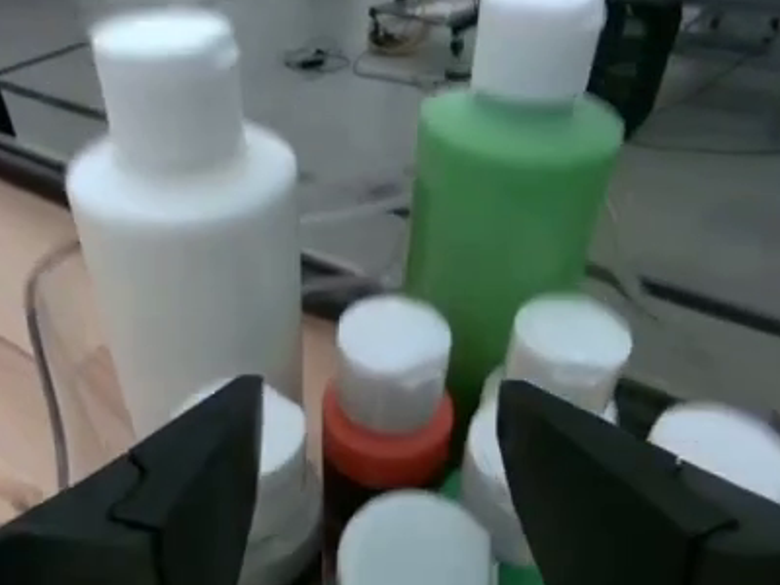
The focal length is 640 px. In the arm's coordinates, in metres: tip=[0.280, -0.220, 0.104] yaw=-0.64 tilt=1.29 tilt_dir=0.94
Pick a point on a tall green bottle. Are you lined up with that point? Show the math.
Tall green bottle: pixel (509, 195)
Spot straight below the gripper: (382, 478)
Offset right in the image ≈ 0.032 m
Offset up in the image ≈ 0.054 m
Image right, in the arm's axes = (cos(yaw), sin(yaw)) = (cos(-0.64), sin(-0.64)) = (0.802, -0.597)
Image up, in the arm's axes = (-sin(yaw), cos(yaw)) = (0.597, 0.802)
Move = offset right × image right + offset up × image up = 0.032 × (0.802, -0.597) + 0.054 × (0.597, 0.802) = (0.058, 0.024) m
Target = tip + move = (0.280, -0.220) + (0.058, 0.024) = (0.338, -0.196) m
Distance to move = √(0.058² + 0.024²) = 0.063 m
Lined up (within 0.02 m)? 0.063 ≥ 0.02, so no
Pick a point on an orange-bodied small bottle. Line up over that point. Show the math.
Orange-bodied small bottle: pixel (387, 410)
Spot straight below the gripper: (382, 478)
Offset right in the image ≈ 0.003 m
Offset up in the image ≈ 0.026 m
Image right, in the arm's axes = (cos(yaw), sin(yaw)) = (cos(-0.64), sin(-0.64)) = (0.802, -0.597)
Image up, in the arm's axes = (-sin(yaw), cos(yaw)) = (0.597, 0.802)
Move = offset right × image right + offset up × image up = 0.003 × (0.802, -0.597) + 0.026 × (0.597, 0.802) = (0.018, 0.019) m
Target = tip + move = (0.280, -0.220) + (0.018, 0.019) = (0.298, -0.201) m
Distance to move = √(0.018² + 0.019²) = 0.026 m
Lined up already (within 0.02 m)? 0.026 ≥ 0.02, so no
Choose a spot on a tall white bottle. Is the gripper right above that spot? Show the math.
Tall white bottle: pixel (184, 234)
Spot straight below the gripper: (382, 478)
Offset right in the image ≈ -0.038 m
Offset up in the image ≈ 0.027 m
Image right, in the arm's axes = (cos(yaw), sin(yaw)) = (cos(-0.64), sin(-0.64)) = (0.802, -0.597)
Image up, in the arm's axes = (-sin(yaw), cos(yaw)) = (0.597, 0.802)
Move = offset right × image right + offset up × image up = -0.038 × (0.802, -0.597) + 0.027 × (0.597, 0.802) = (-0.014, 0.044) m
Target = tip + move = (0.280, -0.220) + (-0.014, 0.044) = (0.266, -0.176) m
Distance to move = √((-0.014)² + 0.044²) = 0.046 m
Lined up (within 0.02 m)? 0.046 ≥ 0.02, so no
